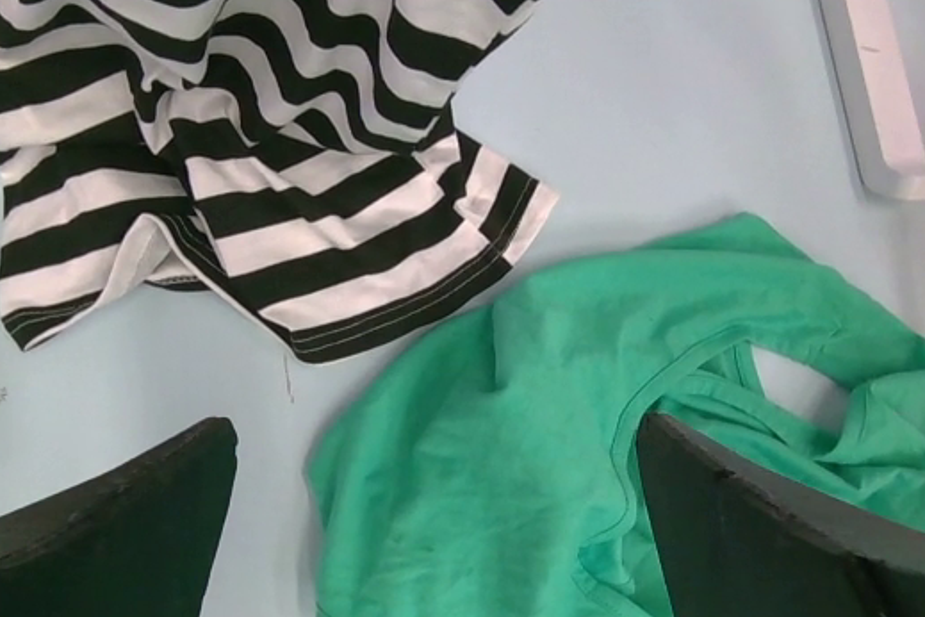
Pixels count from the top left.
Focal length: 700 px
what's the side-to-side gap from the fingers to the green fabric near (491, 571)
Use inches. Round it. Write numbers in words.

right: one inch

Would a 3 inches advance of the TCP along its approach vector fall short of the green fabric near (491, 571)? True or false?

false

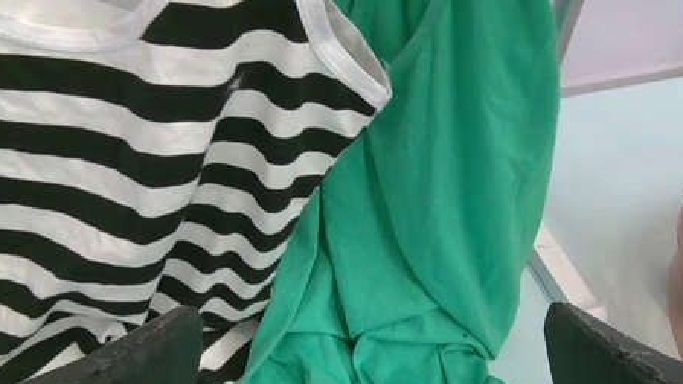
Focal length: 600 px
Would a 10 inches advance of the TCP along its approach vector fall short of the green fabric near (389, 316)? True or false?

false

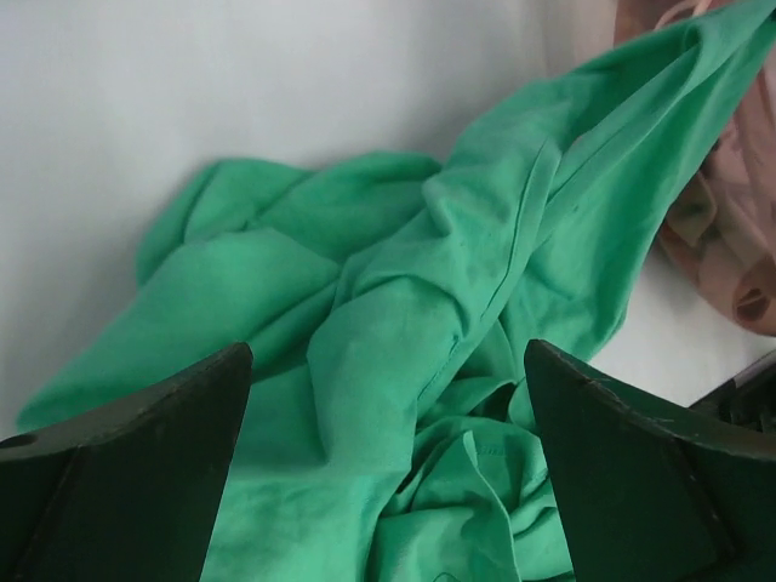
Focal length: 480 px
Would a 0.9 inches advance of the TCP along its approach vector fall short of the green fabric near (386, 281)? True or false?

true

